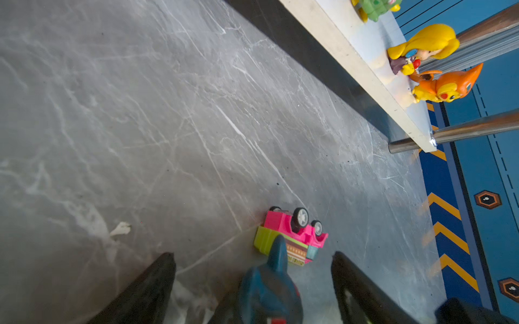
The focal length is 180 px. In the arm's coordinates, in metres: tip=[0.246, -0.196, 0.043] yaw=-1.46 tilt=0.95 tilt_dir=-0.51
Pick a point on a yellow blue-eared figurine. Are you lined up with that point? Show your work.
Yellow blue-eared figurine: pixel (266, 291)
Going straight down, the gripper lands at: (220, 253)
Error right in the image: about 0.007 m
Error up in the image: about -0.013 m
Image right, in the arm's axes = (cos(yaw), sin(yaw)) = (cos(-1.46), sin(-1.46)) = (0.111, -0.994)
Image up, in the arm's axes = (-sin(yaw), cos(yaw)) = (0.994, 0.111)
Move = error right * image right + error up * image up = 0.007 * (0.111, -0.994) + (-0.013) * (0.994, 0.111) = (-0.012, -0.008) m
Goal = tip + move = (0.246, -0.196) + (-0.012, -0.008) = (0.234, -0.204) m
Distance to move = sqrt((-0.012)^2 + (-0.008)^2) = 0.014 m
Lined up (within 0.02 m)? 0.014 < 0.02, so yes
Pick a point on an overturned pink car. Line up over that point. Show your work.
Overturned pink car: pixel (292, 232)
Going straight down, the gripper lands at: (220, 253)
Error right in the image: about 0.039 m
Error up in the image: about 0.011 m
Image right, in the arm's axes = (cos(yaw), sin(yaw)) = (cos(-1.46), sin(-1.46)) = (0.111, -0.994)
Image up, in the arm's axes = (-sin(yaw), cos(yaw)) = (0.994, 0.111)
Move = error right * image right + error up * image up = 0.039 * (0.111, -0.994) + 0.011 * (0.994, 0.111) = (0.015, -0.038) m
Goal = tip + move = (0.246, -0.196) + (0.015, -0.038) = (0.261, -0.234) m
Distance to move = sqrt(0.015^2 + (-0.038)^2) = 0.041 m
Lined up before moving (within 0.02 m)? 0.041 >= 0.02, so no
